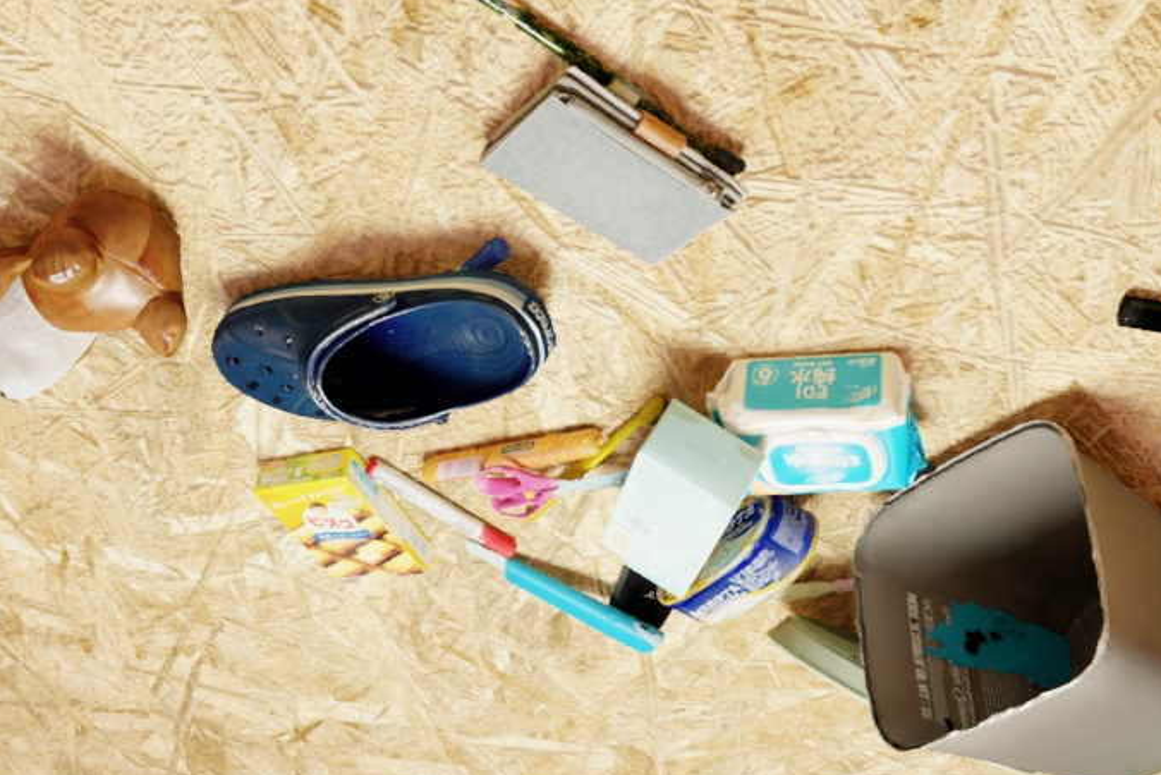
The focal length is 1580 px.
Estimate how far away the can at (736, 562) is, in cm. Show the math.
Edge pixels: (793, 500), (701, 622)
Physical size across the line of sight ≈ 11.6 cm
Size in the image = √((793 − 701)² + (622 − 500)²) = 153 px
Depth = focal length × physical size / size in the image = 1580 × 11.6 / 153 = 119.8 cm
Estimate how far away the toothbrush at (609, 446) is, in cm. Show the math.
Edge pixels: (565, 483), (665, 399)
Physical size across the line of sight ≈ 9.7 cm
Size in the image = √((665 − 565)² + (483 − 399)²) = 131 px
Depth = focal length × physical size / size in the image = 1580 × 9.7 / 131 = 117.0 cm
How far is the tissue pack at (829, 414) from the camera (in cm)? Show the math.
Edge pixels: (706, 411), (911, 400)
Physical size across the line of sight ≈ 13.8 cm
Size in the image = √((911 − 706)² + (411 − 400)²) = 205 px
Depth = focal length × physical size / size in the image = 1580 × 13.8 / 205 = 106.4 cm
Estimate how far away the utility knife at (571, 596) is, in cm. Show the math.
Edge pixels: (465, 548), (659, 646)
Physical size across the line of sight ≈ 18.1 cm
Size in the image = √((659 − 465)² + (646 − 548)²) = 217 px
Depth = focal length × physical size / size in the image = 1580 × 18.1 / 217 = 131.8 cm
